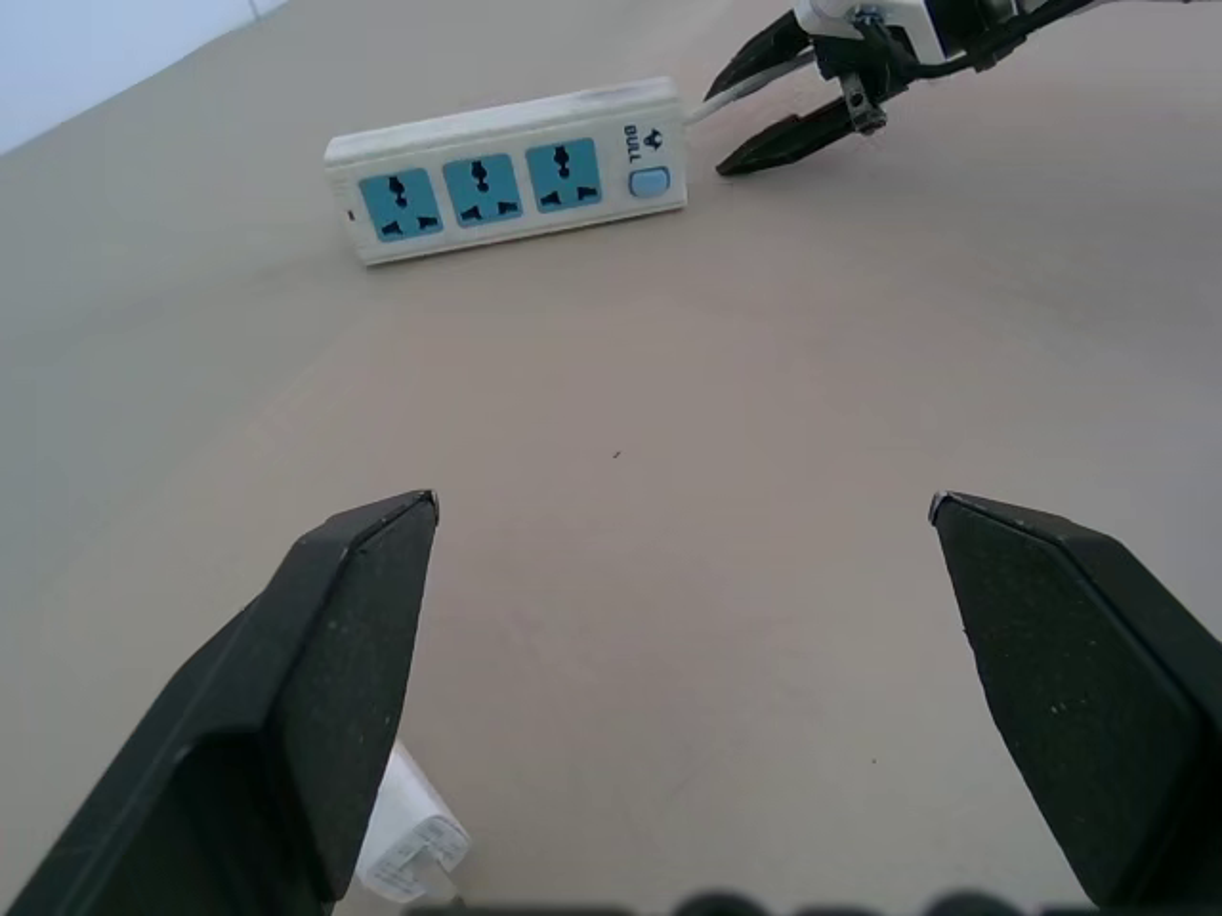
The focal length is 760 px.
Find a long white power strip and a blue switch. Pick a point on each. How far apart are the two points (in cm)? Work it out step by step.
Long white power strip: pixel (575, 161), depth ≈ 35.9 cm
Blue switch: pixel (646, 182), depth ≈ 37.0 cm
Offset in the image plane ≈ 3.5 cm
Depth offset = 37.0 - 35.9 = 1.1 cm
Total distance = sqrt(offset in the image plane^2 + depth offset^2) = sqrt(3.5^2 + 1.1^2) = 3.7 cm
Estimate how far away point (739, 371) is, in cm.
31.0
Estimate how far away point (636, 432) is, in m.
0.30
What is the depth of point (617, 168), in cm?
36.4
